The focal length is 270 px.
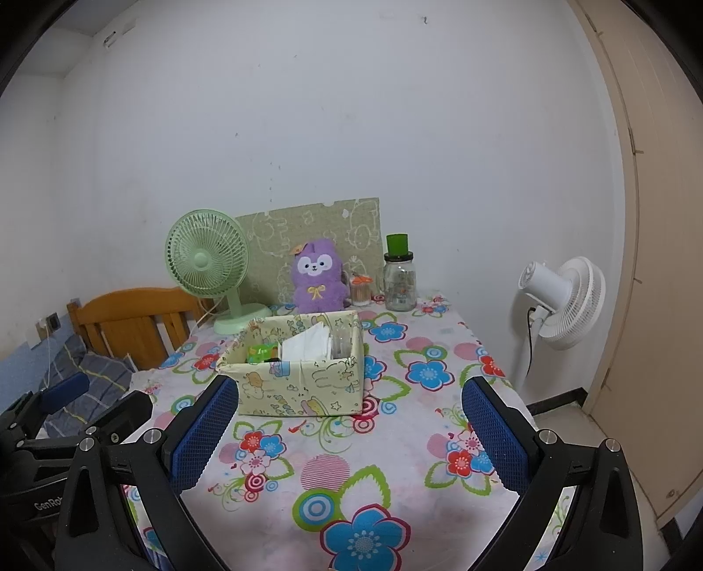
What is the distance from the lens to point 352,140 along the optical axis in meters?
0.651

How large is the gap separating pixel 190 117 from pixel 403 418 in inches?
38.34

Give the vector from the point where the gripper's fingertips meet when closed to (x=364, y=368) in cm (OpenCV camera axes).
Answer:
(2.3, 7.4, 30.7)

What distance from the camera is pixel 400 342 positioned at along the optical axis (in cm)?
53.2

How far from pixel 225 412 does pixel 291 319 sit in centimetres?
37.9

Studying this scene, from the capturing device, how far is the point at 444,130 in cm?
62.8

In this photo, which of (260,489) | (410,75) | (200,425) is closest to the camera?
(200,425)

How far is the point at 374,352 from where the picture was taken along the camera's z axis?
1.668ft

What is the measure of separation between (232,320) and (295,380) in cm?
43.0

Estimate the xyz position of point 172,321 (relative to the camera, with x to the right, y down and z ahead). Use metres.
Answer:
(-0.630, 0.074, 0.817)

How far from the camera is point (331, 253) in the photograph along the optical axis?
0.713m

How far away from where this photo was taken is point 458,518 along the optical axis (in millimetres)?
186

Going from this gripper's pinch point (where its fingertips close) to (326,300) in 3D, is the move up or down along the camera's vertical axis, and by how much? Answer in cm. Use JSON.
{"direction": "up", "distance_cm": 3.7}

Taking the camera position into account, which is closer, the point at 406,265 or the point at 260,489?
the point at 260,489

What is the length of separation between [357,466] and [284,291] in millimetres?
615

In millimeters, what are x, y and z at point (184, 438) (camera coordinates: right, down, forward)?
(-50, 42, 64)

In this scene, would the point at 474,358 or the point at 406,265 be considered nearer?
the point at 474,358

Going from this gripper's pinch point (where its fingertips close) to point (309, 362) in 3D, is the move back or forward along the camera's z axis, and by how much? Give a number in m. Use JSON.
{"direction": "forward", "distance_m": 0.195}

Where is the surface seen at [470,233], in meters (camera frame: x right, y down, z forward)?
(0.362, -0.203, 0.735)

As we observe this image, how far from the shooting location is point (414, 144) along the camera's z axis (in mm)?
649

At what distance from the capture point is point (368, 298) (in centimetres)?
73.7

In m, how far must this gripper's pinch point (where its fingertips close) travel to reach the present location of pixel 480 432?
0.067

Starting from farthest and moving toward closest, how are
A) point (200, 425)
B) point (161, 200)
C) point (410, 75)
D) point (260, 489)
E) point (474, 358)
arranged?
1. point (161, 200)
2. point (410, 75)
3. point (474, 358)
4. point (260, 489)
5. point (200, 425)

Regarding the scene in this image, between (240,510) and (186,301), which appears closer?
(240,510)

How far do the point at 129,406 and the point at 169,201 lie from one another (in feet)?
2.792

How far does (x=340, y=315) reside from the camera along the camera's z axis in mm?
460

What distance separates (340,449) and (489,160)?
0.820 meters
